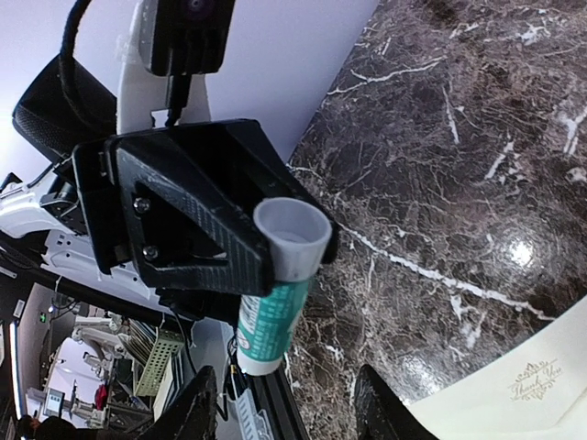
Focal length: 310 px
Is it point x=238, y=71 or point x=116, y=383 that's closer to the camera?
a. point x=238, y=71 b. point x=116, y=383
a. point x=238, y=71

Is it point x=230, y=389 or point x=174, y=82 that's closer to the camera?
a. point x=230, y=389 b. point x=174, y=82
b. point x=174, y=82

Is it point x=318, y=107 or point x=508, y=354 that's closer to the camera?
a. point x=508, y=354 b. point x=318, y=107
a. point x=508, y=354

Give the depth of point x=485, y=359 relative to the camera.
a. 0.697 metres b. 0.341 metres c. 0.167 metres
c. 0.167 metres

